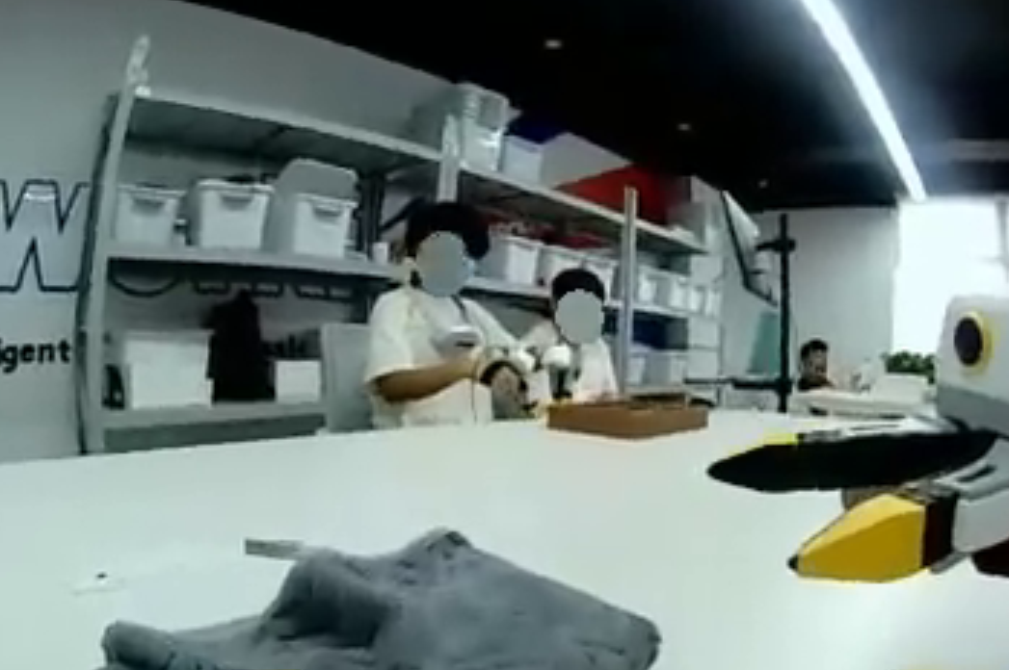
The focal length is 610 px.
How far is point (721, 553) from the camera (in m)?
0.540
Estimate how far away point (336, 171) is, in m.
2.150
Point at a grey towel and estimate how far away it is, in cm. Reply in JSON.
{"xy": [458, 668], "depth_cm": 22.9}
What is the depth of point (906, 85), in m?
3.327
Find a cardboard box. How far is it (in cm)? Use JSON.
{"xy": [640, 417], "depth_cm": 126.2}
